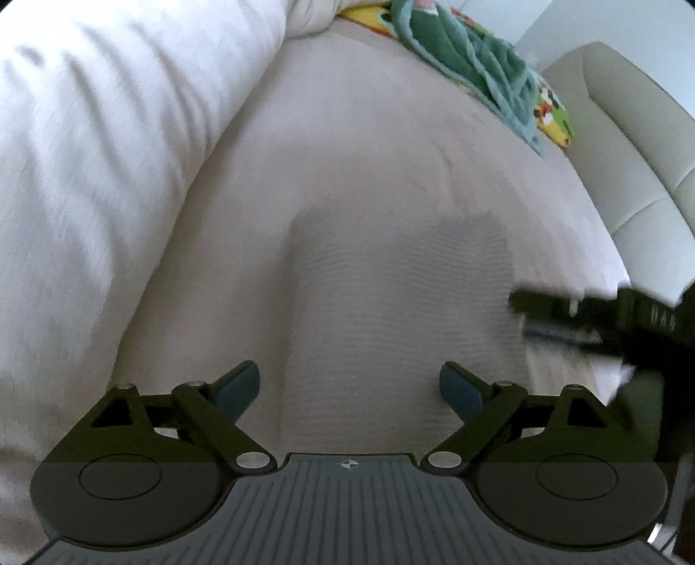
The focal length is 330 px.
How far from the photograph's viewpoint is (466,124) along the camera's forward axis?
53.6 centimetres

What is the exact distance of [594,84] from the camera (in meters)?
0.847

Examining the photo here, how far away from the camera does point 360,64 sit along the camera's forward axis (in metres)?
0.470

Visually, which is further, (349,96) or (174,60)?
(349,96)

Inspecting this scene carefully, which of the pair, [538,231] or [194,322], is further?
[538,231]

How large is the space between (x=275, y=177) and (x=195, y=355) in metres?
0.165

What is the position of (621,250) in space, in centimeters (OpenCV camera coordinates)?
(81.0, -11.2, 71.2)

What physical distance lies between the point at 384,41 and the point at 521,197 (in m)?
0.528

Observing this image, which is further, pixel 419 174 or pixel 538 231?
pixel 538 231

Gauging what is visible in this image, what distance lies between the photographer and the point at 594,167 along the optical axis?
2.767ft

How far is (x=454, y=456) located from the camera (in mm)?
60

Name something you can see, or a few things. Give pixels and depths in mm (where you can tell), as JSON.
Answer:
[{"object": "bed", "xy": [369, 152], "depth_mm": 337}, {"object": "striped garment", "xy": [391, 313]}]

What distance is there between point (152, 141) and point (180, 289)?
93 millimetres

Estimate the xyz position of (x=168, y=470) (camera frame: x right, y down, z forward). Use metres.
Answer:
(-0.038, 0.038, 0.049)

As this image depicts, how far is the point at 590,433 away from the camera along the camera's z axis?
5.6 cm

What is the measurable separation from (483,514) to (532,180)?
0.684 m

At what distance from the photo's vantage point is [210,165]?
0.232m

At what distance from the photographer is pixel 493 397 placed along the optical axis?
3.75 inches
